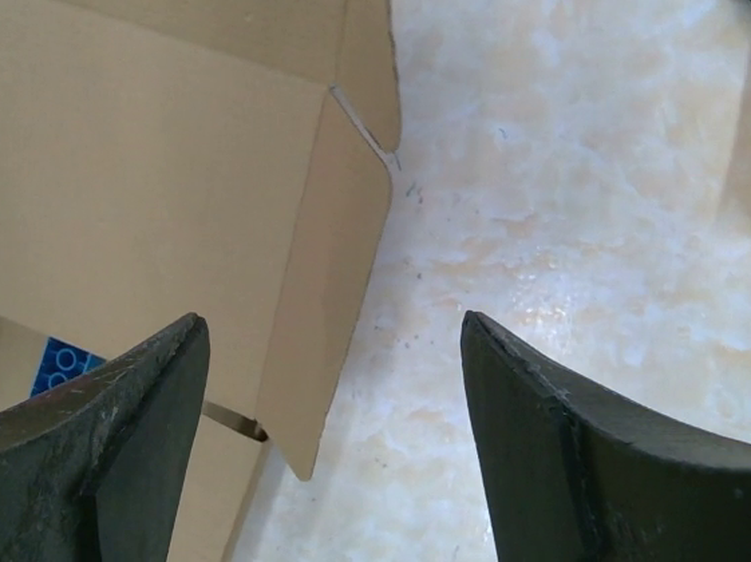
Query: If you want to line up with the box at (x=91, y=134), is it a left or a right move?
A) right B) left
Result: B
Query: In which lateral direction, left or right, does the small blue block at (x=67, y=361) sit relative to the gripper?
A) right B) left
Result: B
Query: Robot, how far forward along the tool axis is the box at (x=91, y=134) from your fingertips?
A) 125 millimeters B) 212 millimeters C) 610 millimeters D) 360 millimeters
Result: A
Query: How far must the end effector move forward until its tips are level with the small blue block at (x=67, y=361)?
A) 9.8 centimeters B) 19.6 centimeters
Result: A
